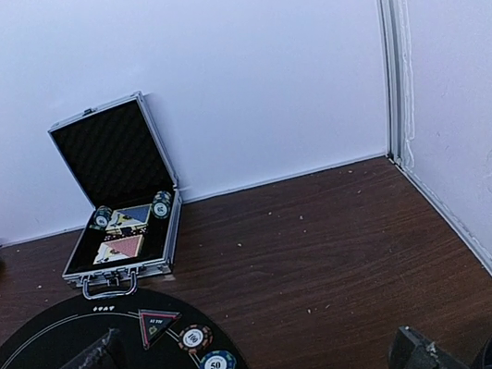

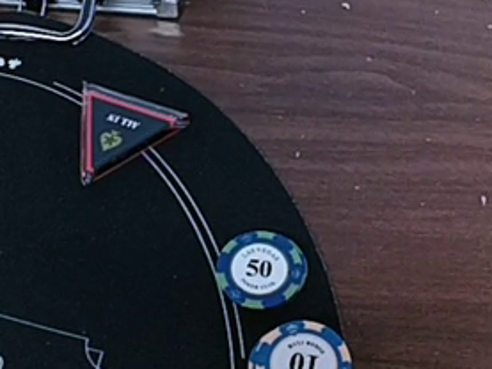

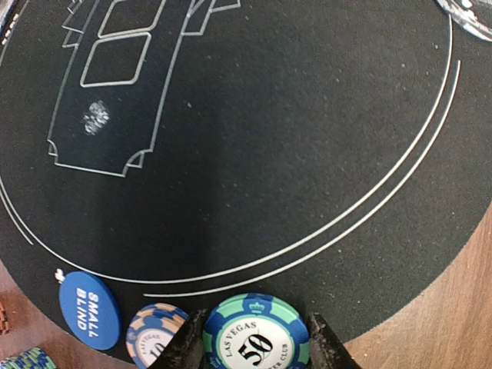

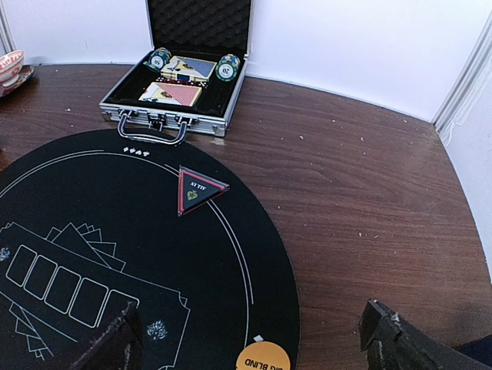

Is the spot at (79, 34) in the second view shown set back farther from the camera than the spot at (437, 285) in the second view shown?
yep

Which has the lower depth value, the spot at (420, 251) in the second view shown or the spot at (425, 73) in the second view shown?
Looking at the spot at (420, 251) in the second view shown and the spot at (425, 73) in the second view shown, the camera sits closer to the spot at (420, 251) in the second view shown.

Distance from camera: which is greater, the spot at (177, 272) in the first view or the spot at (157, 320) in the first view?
Between the spot at (157, 320) in the first view and the spot at (177, 272) in the first view, the one that lies farther from the camera is the spot at (177, 272) in the first view.

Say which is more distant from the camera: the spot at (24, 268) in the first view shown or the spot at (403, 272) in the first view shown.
Measured from the camera, the farther of the spot at (24, 268) in the first view shown and the spot at (403, 272) in the first view shown is the spot at (24, 268) in the first view shown.

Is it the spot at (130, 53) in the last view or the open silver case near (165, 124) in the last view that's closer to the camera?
Of the open silver case near (165, 124) in the last view and the spot at (130, 53) in the last view, the one nearer the lens is the open silver case near (165, 124) in the last view.

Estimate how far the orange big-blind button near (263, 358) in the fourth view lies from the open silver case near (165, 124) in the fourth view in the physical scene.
Going straight from the open silver case near (165, 124) in the fourth view to the orange big-blind button near (263, 358) in the fourth view covers 0.32 m.

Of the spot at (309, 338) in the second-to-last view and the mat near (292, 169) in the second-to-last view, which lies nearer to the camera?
Comparing the spot at (309, 338) in the second-to-last view and the mat near (292, 169) in the second-to-last view, the smaller distance from the camera belongs to the spot at (309, 338) in the second-to-last view.

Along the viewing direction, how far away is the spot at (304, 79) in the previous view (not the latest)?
The spot at (304, 79) in the previous view (not the latest) appears at a camera distance of 0.11 m.

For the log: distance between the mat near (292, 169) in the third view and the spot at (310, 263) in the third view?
The distance from the mat near (292, 169) in the third view to the spot at (310, 263) in the third view is 0.04 m.

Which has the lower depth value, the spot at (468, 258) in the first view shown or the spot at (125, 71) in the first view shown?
Between the spot at (125, 71) in the first view shown and the spot at (468, 258) in the first view shown, the nearer to the camera turns out to be the spot at (468, 258) in the first view shown.

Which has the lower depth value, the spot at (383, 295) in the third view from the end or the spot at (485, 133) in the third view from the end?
Of the spot at (383, 295) in the third view from the end and the spot at (485, 133) in the third view from the end, the shallower in depth is the spot at (383, 295) in the third view from the end.

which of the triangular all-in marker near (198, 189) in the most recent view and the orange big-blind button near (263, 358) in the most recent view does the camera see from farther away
Of the triangular all-in marker near (198, 189) in the most recent view and the orange big-blind button near (263, 358) in the most recent view, the one with the larger depth is the triangular all-in marker.

